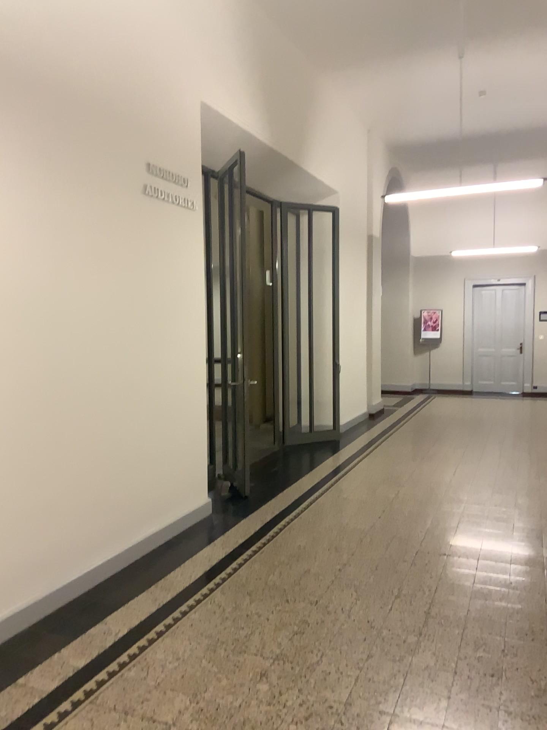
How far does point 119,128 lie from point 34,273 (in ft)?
4.21

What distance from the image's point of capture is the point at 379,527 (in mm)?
4656

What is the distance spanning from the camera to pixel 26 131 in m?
3.18

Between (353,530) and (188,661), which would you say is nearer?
(188,661)

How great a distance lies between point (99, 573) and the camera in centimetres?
383

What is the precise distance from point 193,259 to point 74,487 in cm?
205

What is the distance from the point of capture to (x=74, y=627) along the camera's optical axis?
322 centimetres

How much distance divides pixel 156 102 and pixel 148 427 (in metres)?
2.33

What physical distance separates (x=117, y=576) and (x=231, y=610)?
93 centimetres

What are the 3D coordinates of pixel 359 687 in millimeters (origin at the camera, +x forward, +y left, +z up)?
(2666, -381, -1451)

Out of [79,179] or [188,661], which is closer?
[188,661]

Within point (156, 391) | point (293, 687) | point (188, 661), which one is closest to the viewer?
point (293, 687)

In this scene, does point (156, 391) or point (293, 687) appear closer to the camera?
point (293, 687)

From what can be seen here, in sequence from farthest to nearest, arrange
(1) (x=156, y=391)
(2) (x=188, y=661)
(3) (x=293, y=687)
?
(1) (x=156, y=391) > (2) (x=188, y=661) > (3) (x=293, y=687)

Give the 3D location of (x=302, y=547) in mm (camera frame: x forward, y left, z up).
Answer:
(4297, -210, -1349)

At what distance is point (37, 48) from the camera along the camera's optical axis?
3.26 meters

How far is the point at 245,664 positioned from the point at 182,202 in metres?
3.25

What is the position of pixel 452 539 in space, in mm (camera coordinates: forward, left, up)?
(4414, -1315, -1324)

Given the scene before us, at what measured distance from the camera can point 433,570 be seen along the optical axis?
3891mm

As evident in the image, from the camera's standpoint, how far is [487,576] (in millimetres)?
3805

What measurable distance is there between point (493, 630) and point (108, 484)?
240 cm

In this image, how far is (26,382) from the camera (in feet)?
10.5

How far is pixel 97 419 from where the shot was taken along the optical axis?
3777 millimetres
